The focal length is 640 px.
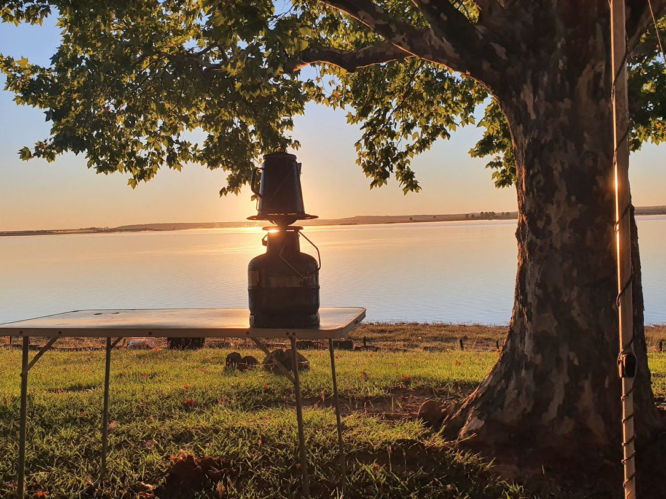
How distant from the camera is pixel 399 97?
983 cm

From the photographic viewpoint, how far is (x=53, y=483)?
187 inches

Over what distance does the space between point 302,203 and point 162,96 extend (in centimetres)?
423

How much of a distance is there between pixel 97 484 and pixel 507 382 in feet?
10.6

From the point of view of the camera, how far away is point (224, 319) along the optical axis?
4123 millimetres

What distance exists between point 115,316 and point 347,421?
2337 millimetres

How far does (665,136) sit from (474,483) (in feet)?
24.8

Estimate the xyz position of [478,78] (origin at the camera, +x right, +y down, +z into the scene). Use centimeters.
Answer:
(122, -144, 542)

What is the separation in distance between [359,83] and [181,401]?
554cm

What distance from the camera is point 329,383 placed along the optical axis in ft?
25.8

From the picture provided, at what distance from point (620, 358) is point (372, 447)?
8.70ft

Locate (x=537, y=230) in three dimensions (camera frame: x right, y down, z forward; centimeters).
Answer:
(161, -15, 508)

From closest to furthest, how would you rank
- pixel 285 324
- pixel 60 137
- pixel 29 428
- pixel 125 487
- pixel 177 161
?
pixel 285 324
pixel 125 487
pixel 29 428
pixel 60 137
pixel 177 161

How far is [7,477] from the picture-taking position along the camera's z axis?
16.1 feet

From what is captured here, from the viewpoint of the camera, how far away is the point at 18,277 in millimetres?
57042

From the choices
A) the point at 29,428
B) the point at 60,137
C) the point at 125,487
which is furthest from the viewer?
the point at 60,137

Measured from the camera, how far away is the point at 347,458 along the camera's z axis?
4.90 m

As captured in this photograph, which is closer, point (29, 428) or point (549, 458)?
point (549, 458)

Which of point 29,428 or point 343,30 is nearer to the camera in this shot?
point 29,428

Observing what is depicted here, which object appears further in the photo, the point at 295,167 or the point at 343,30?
the point at 343,30

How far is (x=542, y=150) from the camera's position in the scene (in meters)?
5.07

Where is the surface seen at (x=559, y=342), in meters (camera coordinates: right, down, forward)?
(1.73, 0.71, 4.93)

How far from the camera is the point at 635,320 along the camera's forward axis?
200 inches
